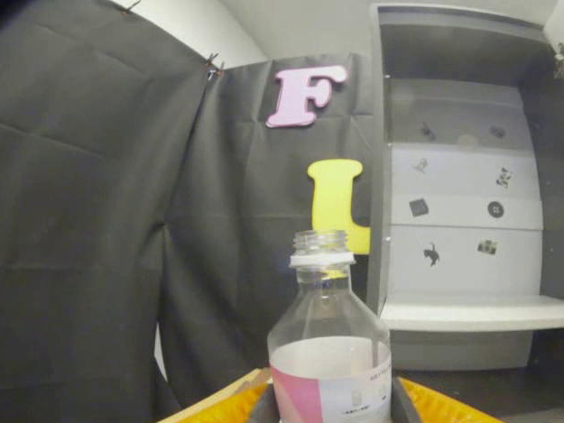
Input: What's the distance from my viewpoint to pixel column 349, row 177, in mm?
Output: 884
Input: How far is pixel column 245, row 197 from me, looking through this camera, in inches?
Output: 40.1
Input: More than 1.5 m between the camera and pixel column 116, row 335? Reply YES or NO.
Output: NO
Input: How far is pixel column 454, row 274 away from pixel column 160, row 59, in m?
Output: 1.375
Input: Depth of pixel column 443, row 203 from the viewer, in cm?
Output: 58.7
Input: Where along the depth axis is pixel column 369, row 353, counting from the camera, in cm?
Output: 10.5
